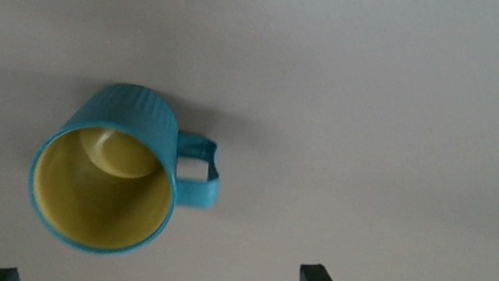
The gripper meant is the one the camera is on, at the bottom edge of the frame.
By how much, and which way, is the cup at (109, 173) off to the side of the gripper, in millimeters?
Roughly 49 mm left for the cup at (109, 173).
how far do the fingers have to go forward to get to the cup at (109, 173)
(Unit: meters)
It's 0.194 m.
